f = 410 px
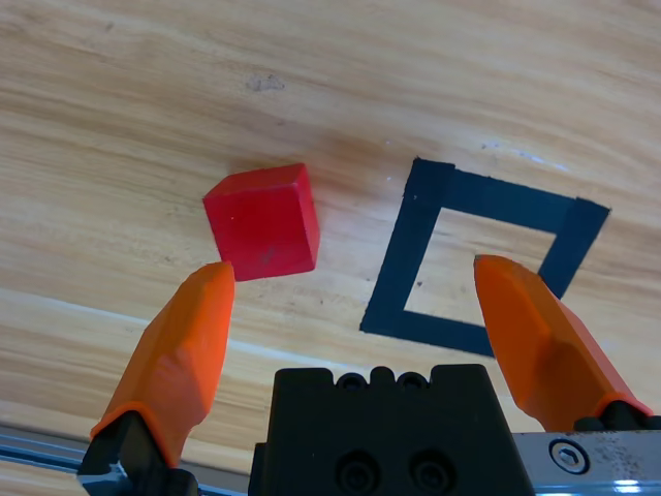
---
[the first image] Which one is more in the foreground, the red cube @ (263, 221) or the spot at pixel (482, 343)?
The red cube @ (263, 221).
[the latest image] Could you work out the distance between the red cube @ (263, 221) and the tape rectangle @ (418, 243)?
87 millimeters.
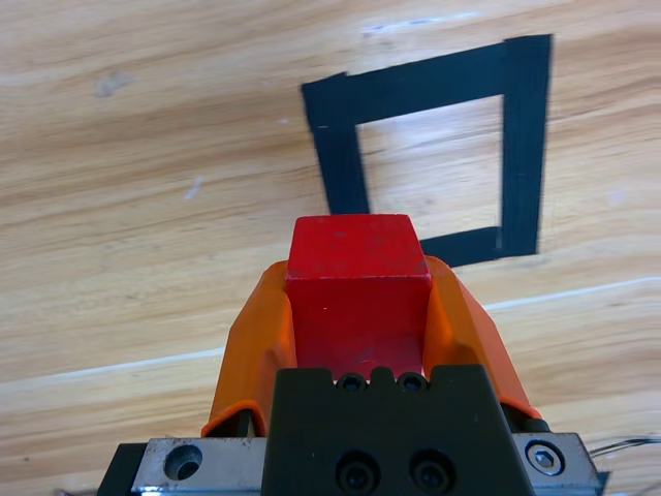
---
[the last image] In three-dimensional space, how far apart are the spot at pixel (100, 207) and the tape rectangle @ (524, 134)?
198 millimeters.
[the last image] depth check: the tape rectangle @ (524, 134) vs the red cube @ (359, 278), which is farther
The tape rectangle.
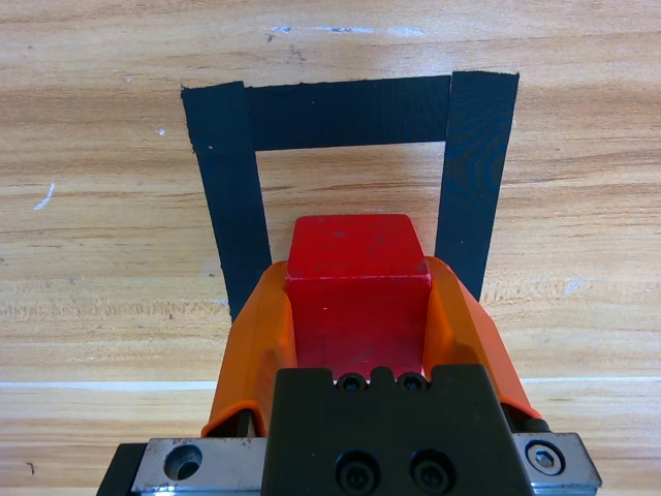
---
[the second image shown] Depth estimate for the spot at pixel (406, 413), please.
70 millimeters.
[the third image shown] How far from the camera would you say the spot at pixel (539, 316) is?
166 millimeters.
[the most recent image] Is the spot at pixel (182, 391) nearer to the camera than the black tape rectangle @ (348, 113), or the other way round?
The black tape rectangle @ (348, 113).
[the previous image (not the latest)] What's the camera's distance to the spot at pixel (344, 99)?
171 millimeters.
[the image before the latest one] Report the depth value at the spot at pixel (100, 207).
192 millimeters.
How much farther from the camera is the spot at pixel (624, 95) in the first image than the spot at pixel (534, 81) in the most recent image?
59 millimeters.
